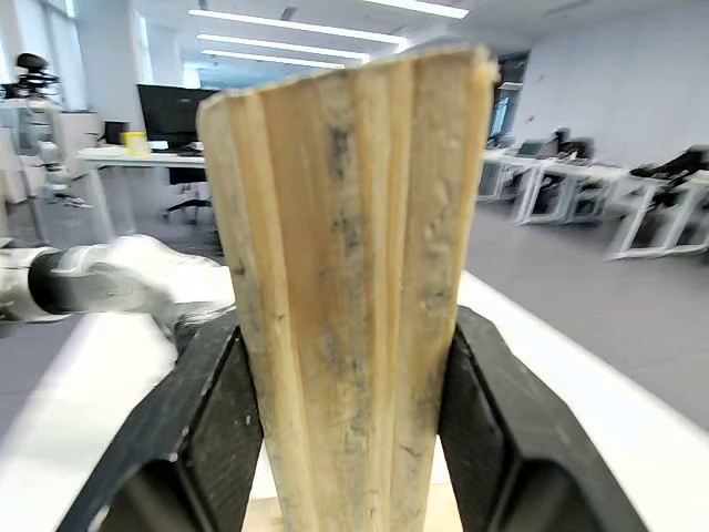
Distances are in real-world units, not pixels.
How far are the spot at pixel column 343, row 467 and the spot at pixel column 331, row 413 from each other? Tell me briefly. Straight line: 19 millimetres.
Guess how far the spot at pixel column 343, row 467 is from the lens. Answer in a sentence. It's about 86 millimetres away.
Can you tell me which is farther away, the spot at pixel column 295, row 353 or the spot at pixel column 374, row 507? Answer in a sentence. The spot at pixel column 374, row 507, it's more distant.
